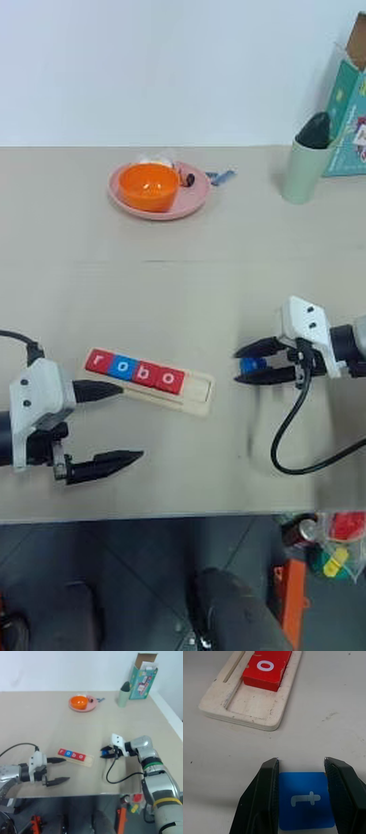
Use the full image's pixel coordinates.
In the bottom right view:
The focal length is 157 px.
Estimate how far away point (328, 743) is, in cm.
11.8
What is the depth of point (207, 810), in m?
0.087
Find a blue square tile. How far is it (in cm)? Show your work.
Pixel: (306, 800)
Edge pixels: (304, 772), (307, 828)
Span in the image = √((307 − 304)² + (828 − 772)²) = 56 px
Physical span ≈ 3.1 cm
Distance = focal length × physical span / span in the image = 157 × 3.1 / 56 = 8.7 cm
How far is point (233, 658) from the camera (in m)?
0.142
